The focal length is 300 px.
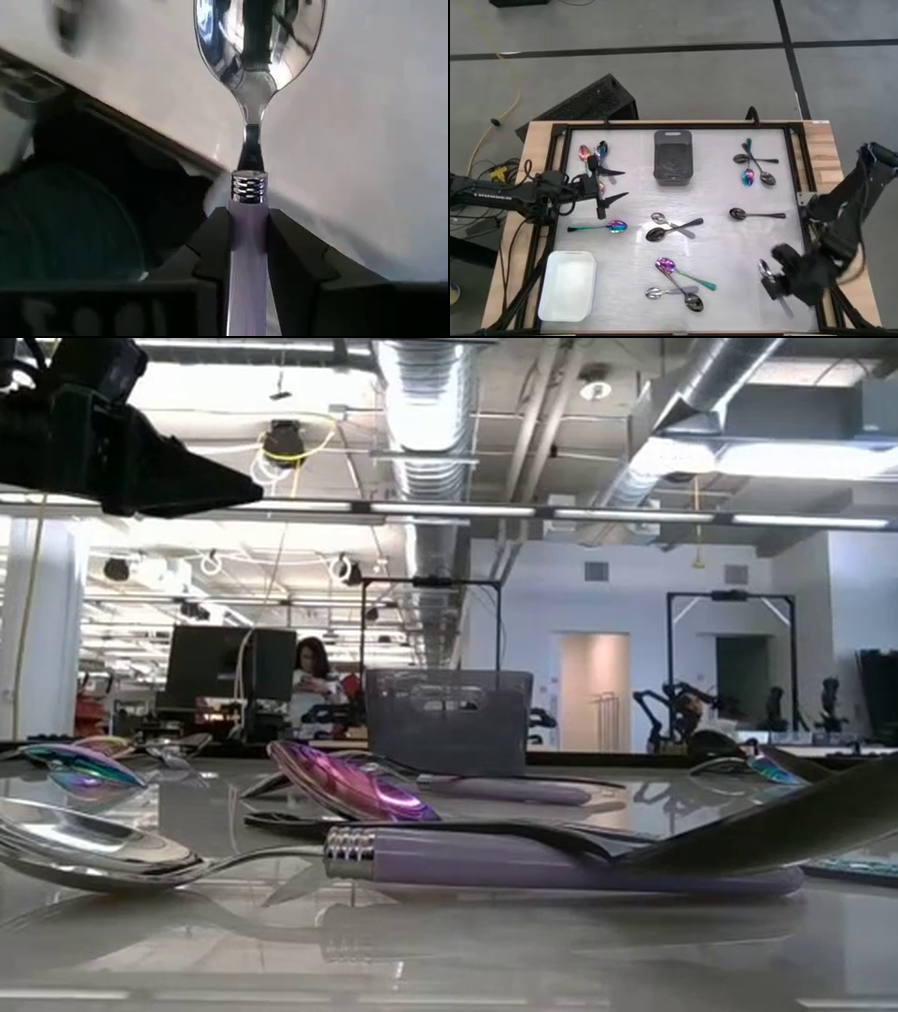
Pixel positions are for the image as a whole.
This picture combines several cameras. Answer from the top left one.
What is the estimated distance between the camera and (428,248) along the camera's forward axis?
0.245m

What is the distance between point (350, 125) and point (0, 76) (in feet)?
1.090

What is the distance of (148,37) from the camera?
0.826ft

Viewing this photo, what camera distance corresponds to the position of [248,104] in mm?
94

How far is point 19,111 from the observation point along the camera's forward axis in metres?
0.296

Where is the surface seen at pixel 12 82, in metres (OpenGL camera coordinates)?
(-0.210, 0.085, -0.295)

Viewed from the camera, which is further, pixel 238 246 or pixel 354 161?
pixel 354 161

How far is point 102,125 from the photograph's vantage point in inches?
13.20

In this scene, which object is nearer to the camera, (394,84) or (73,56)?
(394,84)

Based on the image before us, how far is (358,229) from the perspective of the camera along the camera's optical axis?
263mm

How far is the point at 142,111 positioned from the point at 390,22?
0.708ft

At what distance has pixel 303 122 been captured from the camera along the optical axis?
234mm

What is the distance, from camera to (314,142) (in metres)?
0.239

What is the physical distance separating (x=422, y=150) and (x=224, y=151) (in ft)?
0.505

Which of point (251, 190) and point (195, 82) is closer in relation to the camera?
point (251, 190)

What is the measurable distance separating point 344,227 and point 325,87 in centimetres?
12.7

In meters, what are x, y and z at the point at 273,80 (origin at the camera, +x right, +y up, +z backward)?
(0.015, 0.026, -0.090)
